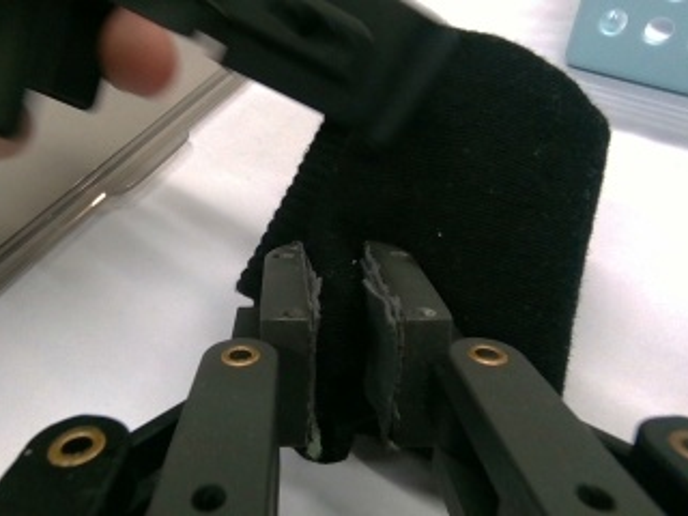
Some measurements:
> Work out how far the black sock at [510, 194] is from the camera's viewpoint.
I'd say 0.092 m.
> I want to know how far the spot at pixel [205, 65] is from the camera.
The spot at pixel [205, 65] sits about 0.223 m away.
> Camera distance of the spot at pixel [312, 336]?
0.075 m.
